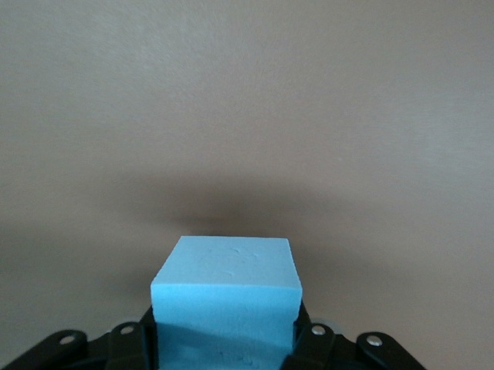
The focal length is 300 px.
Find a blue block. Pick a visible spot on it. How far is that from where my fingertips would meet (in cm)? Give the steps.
Where the fingertips would meet: pixel (230, 301), depth ≈ 16.4 cm
Blue block: pixel (227, 293), depth ≈ 11.6 cm
Ahead = object depth − fingertip depth = 11.6 − 16.4 = -4.8 cm
Right of the fingertips ≈ 0.2 cm
Down from the fingertips ≈ -2.2 cm
Straight-line distance = √(ahead² + right² + down²) = √((-4.8)² + 0.2² + (-2.2)²) = 5.3 cm
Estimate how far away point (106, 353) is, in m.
0.105
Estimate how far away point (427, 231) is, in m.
0.231
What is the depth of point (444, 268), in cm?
24.2
